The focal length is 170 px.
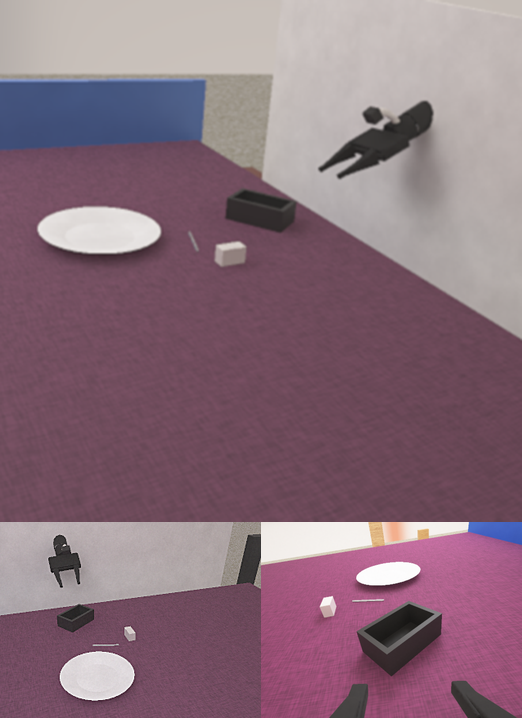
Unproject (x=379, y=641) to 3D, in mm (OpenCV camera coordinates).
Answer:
(-19, 34, 274)

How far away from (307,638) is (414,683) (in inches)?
8.61

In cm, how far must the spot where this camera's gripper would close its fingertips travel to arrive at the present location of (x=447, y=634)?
18.2

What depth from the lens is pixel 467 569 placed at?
0.49 metres

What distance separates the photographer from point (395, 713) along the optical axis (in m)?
0.18

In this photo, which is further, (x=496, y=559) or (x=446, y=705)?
(x=496, y=559)

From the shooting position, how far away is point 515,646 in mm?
236

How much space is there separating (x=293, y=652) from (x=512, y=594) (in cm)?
43.5

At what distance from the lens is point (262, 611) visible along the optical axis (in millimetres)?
436

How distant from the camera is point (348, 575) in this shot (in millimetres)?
585

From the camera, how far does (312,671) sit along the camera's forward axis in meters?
0.25

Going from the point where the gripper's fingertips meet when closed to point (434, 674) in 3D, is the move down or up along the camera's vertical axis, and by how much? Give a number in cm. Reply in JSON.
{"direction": "down", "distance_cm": 2.4}

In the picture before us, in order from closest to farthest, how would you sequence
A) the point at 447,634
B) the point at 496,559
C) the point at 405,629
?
the point at 447,634
the point at 405,629
the point at 496,559

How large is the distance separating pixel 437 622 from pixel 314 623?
25.2 centimetres

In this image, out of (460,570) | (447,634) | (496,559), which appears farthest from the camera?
(496,559)

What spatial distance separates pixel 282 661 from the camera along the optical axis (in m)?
0.27

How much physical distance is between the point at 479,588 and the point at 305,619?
0.40m

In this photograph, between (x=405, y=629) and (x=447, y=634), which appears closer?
(x=447, y=634)

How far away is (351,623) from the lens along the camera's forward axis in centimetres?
33.6

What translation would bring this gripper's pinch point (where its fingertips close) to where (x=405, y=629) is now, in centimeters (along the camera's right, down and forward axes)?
(1.2, -3.0, 18.4)

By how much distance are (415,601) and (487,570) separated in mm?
253

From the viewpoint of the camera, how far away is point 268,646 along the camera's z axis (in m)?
0.31

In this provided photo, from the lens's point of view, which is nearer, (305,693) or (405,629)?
(305,693)

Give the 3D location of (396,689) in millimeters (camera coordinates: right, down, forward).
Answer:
(6, 84, 206)

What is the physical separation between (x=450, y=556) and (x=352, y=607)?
17.06 inches

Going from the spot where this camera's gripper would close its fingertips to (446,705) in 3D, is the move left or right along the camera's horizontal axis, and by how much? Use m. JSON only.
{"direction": "right", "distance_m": 0.048}

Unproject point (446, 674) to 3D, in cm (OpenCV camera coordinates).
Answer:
(7.0, 6.9, 21.4)
